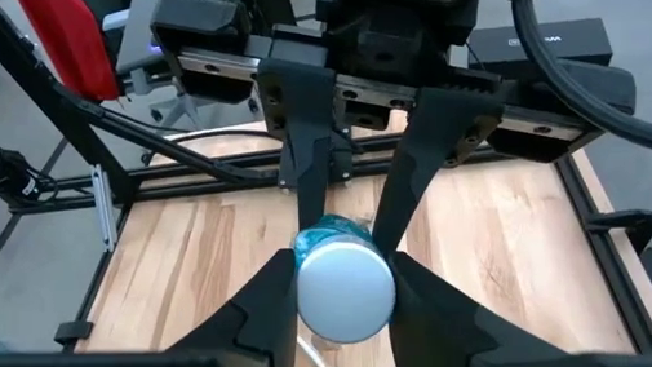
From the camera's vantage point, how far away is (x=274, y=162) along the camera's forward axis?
0.756 metres

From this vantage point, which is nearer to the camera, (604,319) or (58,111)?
(604,319)

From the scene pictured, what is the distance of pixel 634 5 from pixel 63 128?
2749 mm

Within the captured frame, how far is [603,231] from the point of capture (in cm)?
54.6

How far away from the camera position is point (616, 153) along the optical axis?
170.1 cm

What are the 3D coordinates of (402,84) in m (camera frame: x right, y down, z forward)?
(0.031, -0.041, 0.177)

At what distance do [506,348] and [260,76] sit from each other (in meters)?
0.129

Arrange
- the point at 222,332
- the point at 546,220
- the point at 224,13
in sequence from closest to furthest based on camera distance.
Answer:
the point at 222,332, the point at 224,13, the point at 546,220

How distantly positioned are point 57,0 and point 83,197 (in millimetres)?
1141

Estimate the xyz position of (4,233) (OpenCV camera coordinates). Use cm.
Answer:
(-166.1, 25.6, 204.8)

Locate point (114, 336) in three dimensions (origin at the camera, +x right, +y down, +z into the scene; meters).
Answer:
(-0.312, 0.226, 0.591)

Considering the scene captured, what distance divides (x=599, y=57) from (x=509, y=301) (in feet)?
5.416

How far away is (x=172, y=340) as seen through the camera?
0.571 m

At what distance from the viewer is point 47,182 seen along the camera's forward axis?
83.0cm

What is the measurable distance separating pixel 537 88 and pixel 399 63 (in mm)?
58

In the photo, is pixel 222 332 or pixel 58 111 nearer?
pixel 222 332

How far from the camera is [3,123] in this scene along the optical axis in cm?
284.7

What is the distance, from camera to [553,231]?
57.4 centimetres

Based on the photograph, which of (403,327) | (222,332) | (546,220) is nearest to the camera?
(222,332)

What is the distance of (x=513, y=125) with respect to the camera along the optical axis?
0.182 m

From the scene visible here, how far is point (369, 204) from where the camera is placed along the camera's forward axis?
2.179 feet

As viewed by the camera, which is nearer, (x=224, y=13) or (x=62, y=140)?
(x=224, y=13)

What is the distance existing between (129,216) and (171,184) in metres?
0.095
